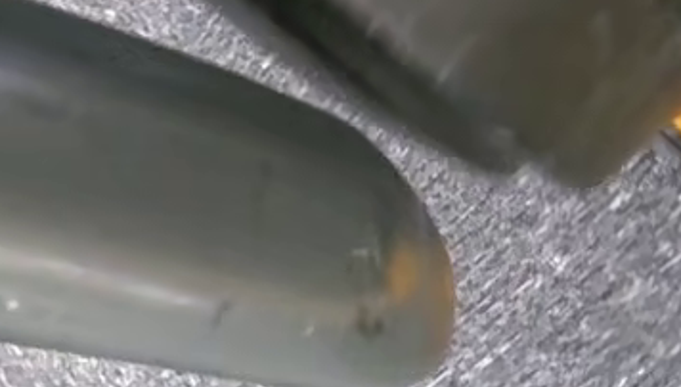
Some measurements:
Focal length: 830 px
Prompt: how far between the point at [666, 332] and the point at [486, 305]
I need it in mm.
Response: about 113 mm

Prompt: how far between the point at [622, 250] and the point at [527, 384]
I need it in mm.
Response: about 109 mm

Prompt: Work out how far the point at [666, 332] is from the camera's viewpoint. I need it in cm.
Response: about 56.3 cm

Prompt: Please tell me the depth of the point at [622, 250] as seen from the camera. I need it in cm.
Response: about 58.0 cm

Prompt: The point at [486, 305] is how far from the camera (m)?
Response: about 0.613 m

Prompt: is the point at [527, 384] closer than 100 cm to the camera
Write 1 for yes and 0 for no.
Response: 1

